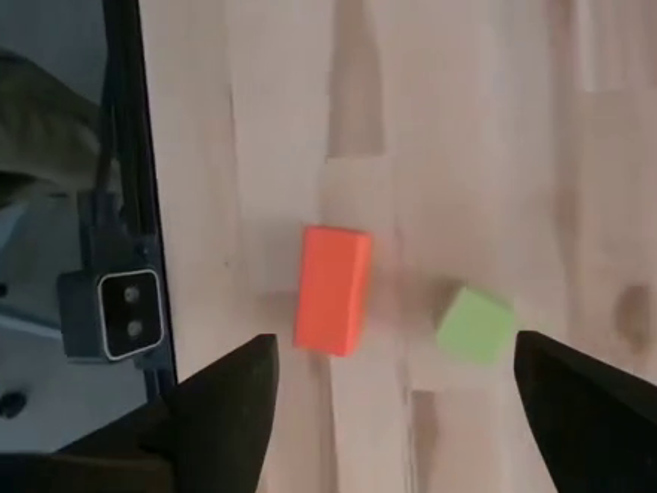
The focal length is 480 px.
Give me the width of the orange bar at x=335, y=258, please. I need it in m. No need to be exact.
around 0.03 m
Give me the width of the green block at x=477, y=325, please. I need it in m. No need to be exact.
around 0.03 m
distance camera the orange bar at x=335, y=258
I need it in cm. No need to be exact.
around 24 cm
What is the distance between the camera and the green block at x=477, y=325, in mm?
around 223 mm
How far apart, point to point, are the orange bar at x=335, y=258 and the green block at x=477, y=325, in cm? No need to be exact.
around 7 cm
